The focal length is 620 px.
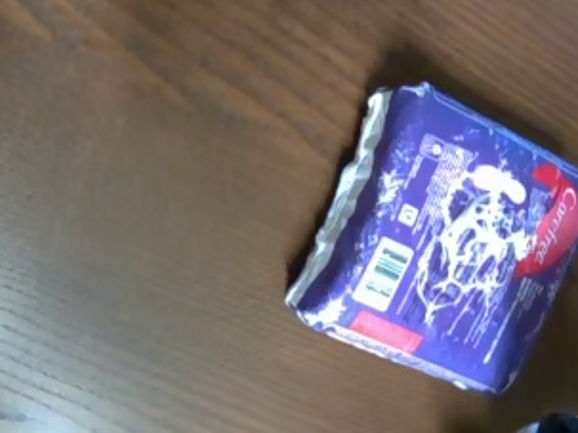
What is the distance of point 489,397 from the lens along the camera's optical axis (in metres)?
0.401

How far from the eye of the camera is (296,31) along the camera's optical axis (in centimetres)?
33.2

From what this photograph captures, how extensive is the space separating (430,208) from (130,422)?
0.192 meters

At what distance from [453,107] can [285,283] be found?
12.6 cm

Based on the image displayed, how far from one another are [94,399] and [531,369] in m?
0.272

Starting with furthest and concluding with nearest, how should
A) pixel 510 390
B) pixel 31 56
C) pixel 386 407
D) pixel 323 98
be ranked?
1. pixel 510 390
2. pixel 386 407
3. pixel 323 98
4. pixel 31 56

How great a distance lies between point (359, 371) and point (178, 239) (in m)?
0.134

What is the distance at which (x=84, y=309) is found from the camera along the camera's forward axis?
0.311 m

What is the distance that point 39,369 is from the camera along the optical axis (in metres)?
0.306

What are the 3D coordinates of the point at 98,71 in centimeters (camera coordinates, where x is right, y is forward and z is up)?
(-9.5, 30.0, 7.2)

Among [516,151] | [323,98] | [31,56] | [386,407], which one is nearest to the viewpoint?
[31,56]

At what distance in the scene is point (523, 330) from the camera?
0.333 m

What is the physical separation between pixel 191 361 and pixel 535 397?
22.8 cm

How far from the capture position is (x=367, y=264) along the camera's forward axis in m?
0.299

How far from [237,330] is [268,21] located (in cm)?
16.6

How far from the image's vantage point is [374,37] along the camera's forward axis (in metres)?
0.347

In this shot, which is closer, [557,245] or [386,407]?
[557,245]

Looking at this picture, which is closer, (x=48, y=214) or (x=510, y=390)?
(x=48, y=214)

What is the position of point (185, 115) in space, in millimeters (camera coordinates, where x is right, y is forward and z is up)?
(-54, 317, 52)

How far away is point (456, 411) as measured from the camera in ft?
1.291

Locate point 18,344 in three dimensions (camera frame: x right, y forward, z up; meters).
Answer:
(-0.138, 0.301, -0.065)

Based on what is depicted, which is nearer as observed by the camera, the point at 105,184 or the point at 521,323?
the point at 105,184

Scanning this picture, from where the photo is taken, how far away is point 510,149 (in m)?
0.315
